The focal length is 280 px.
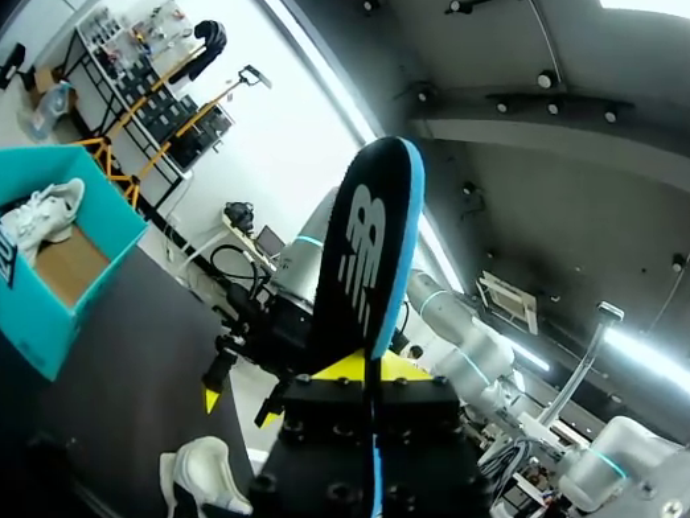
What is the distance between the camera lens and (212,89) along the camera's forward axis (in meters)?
2.44

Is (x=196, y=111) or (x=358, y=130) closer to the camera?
(x=196, y=111)

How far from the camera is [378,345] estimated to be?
0.365 feet

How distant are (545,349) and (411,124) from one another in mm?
4736

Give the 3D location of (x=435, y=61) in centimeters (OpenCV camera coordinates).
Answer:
(102.2, -235.4, 257.5)

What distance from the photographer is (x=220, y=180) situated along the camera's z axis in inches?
115.38

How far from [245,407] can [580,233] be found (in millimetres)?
3937

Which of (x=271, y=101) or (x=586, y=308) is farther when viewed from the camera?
(x=586, y=308)

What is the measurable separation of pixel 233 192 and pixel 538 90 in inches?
135.40

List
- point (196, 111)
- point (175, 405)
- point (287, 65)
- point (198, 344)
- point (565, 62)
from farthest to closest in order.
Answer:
point (287, 65) > point (196, 111) > point (565, 62) > point (198, 344) > point (175, 405)

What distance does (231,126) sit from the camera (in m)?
2.53

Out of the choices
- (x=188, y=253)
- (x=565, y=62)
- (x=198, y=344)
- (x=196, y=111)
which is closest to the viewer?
(x=198, y=344)

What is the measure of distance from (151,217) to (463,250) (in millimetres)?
4728

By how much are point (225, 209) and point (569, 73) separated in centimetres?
361.6

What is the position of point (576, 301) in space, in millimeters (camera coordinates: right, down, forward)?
(3639, 721, 3247)

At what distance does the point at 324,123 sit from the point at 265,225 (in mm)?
1456

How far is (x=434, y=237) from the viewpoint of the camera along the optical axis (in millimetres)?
4067

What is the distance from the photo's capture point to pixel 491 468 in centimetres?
61.3

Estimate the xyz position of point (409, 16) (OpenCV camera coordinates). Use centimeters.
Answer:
(66.0, -280.2, 224.1)

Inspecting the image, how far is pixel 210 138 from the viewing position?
235.3 cm

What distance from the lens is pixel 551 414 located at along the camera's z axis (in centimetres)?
65.2

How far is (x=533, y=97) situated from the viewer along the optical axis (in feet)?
6.13

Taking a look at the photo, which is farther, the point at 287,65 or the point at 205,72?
the point at 287,65
